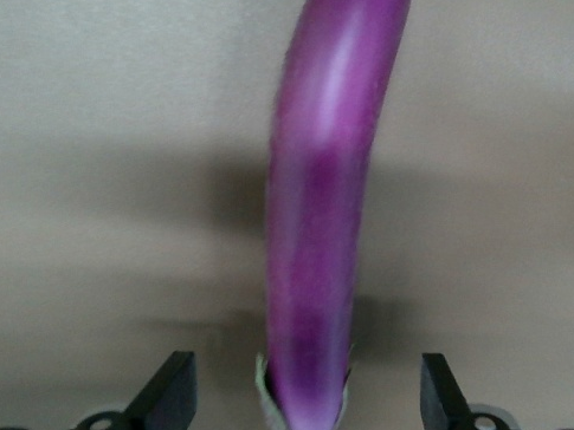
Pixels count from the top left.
<question>I want to know the distance between the gripper fingertips and the eggplant.</question>
<answer>7.3 cm</answer>
